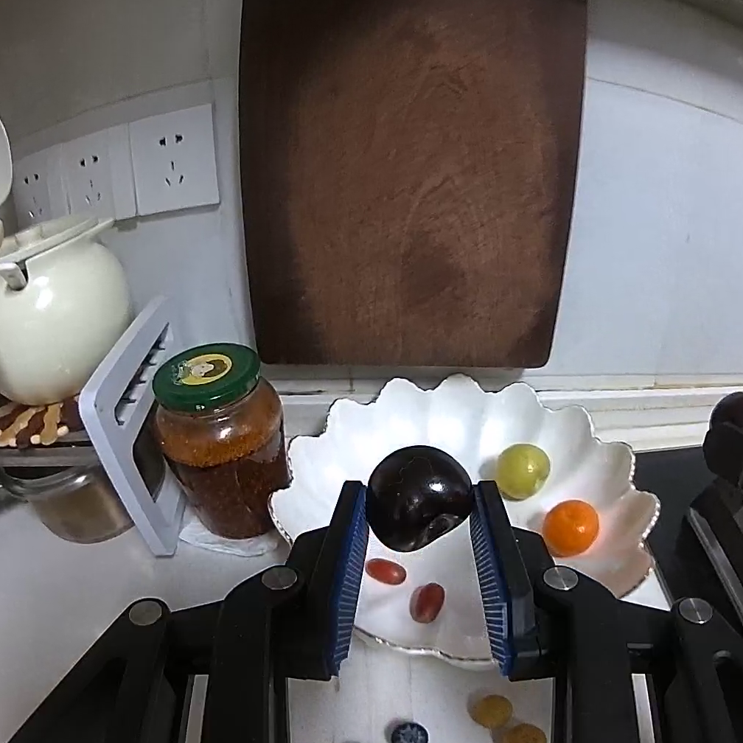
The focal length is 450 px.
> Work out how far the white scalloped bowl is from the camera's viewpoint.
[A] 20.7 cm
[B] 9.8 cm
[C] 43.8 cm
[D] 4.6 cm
[C] 43.8 cm
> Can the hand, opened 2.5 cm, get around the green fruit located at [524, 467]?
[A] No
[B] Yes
[A] No
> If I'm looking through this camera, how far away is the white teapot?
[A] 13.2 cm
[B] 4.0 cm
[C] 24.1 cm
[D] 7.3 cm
[C] 24.1 cm
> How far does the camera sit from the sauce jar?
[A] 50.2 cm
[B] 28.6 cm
[B] 28.6 cm
